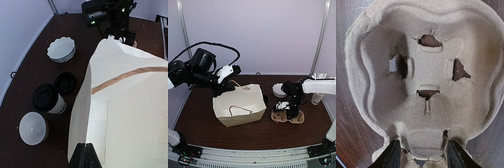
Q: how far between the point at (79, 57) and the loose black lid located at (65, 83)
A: 0.137 m.
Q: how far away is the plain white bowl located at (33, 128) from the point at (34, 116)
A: 0.058 m.
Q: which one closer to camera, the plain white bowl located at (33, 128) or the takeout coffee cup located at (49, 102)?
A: The takeout coffee cup.
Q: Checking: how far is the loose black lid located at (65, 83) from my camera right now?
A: 0.462 m.
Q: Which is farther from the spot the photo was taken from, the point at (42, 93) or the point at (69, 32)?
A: The point at (69, 32).
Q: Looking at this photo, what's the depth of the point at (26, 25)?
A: 0.588 m.
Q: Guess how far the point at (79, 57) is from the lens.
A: 0.512 m.
